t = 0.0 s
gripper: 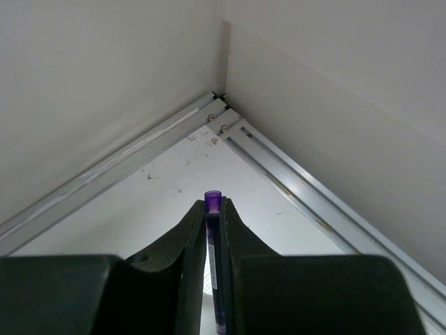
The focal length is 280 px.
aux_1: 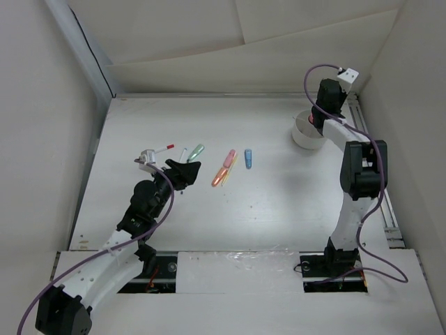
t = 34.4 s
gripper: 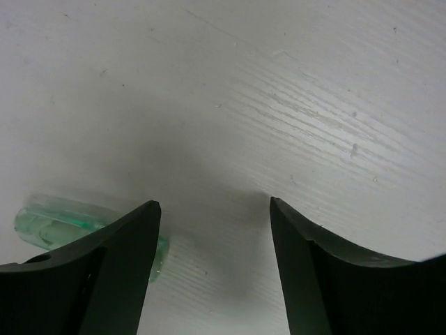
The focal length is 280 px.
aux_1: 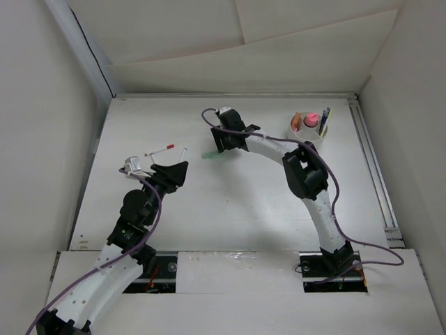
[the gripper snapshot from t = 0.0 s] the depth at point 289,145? 15.8 inches
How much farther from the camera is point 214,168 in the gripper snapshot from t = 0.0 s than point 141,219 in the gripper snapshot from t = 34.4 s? 9.9 inches
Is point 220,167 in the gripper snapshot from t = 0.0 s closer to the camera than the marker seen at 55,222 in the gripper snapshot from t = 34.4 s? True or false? false
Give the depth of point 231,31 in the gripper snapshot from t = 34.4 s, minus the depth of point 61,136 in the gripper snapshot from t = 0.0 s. -6.4 inches
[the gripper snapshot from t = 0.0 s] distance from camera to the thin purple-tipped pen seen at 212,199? 5.9 inches
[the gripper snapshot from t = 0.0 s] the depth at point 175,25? 12.1 inches
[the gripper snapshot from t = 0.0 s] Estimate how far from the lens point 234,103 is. 17.8 inches
